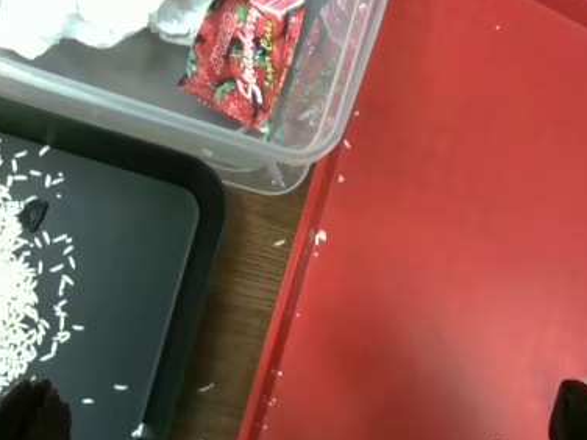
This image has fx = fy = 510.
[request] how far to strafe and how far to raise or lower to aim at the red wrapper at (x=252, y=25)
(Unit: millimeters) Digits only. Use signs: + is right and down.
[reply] (-32, -50)
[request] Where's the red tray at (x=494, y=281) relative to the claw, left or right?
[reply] right
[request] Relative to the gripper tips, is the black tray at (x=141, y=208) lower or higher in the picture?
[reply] higher
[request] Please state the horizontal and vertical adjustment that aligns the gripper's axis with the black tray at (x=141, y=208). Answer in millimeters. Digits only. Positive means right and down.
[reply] (-89, 36)
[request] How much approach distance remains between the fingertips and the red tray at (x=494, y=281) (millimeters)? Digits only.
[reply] 211
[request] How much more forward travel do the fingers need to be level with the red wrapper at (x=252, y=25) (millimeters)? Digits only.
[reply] 222
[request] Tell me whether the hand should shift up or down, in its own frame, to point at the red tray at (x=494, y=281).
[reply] down
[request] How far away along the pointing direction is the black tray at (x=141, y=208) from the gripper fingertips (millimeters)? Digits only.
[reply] 173
